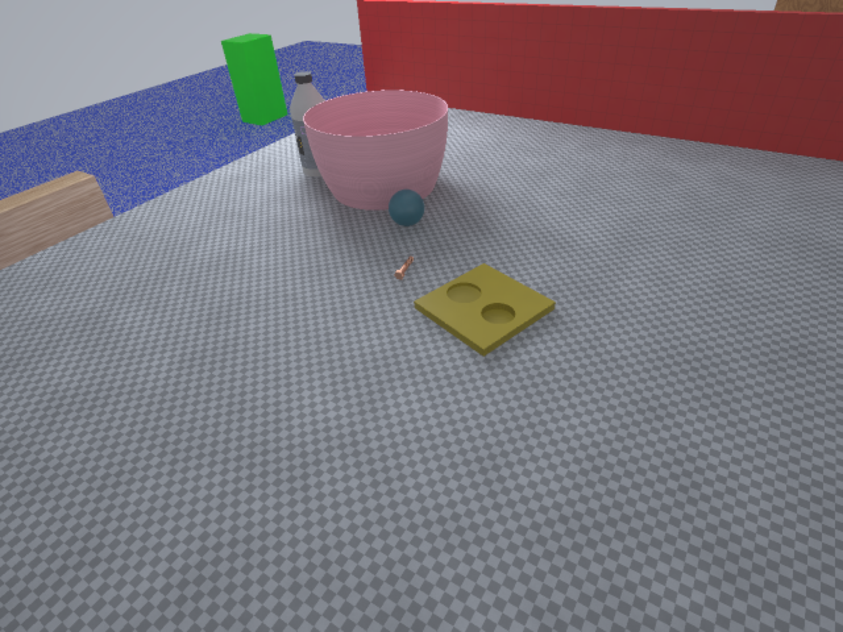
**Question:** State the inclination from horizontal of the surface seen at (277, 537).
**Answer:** 0 degrees

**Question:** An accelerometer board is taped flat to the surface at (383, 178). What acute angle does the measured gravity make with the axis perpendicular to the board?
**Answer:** 78 degrees

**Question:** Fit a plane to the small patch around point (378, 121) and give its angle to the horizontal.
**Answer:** 81 degrees

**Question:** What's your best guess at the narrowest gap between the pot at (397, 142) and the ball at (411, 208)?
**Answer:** 1.9 centimetres

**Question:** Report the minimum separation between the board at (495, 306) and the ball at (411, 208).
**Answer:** 14.8 centimetres

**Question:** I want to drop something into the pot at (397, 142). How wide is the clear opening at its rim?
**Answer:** 23.6 centimetres

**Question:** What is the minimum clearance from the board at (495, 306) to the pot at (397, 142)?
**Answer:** 21.7 centimetres

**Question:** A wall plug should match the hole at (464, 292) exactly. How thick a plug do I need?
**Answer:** 4.4 centimetres

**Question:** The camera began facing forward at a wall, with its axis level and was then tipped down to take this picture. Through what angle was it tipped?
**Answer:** 39 degrees

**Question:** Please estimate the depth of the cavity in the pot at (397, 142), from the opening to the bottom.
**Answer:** 13.1 centimetres

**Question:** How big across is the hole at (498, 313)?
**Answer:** 4.1 centimetres

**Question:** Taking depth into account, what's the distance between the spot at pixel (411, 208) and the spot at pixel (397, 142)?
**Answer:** 10.0 centimetres

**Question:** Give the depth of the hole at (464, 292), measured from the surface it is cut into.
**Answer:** 0.5 centimetres

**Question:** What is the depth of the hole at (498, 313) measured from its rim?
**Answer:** 1.0 centimetres

